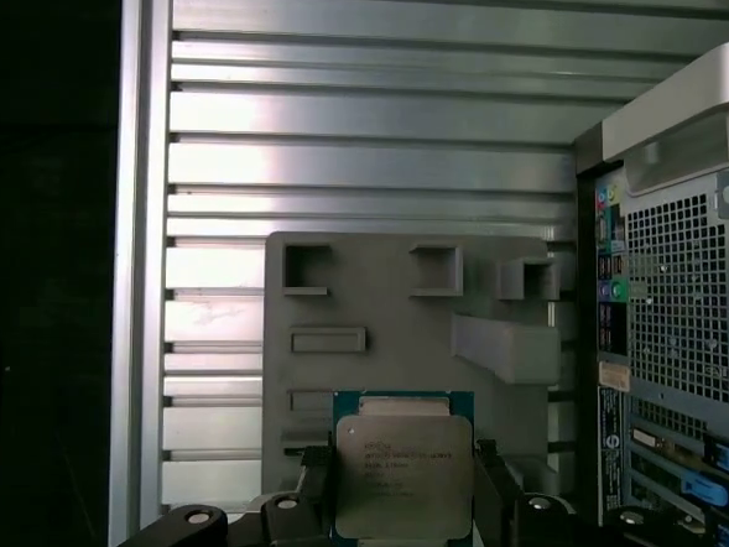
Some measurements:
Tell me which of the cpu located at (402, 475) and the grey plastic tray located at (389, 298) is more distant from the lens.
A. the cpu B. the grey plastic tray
B. the grey plastic tray
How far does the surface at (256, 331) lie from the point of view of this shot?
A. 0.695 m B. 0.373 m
B. 0.373 m
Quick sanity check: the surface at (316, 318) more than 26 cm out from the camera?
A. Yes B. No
A. Yes
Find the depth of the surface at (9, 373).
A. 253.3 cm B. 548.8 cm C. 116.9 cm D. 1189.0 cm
C. 116.9 cm
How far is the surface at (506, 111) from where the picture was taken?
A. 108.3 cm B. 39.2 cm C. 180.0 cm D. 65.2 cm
B. 39.2 cm
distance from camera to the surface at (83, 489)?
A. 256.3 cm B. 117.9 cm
B. 117.9 cm
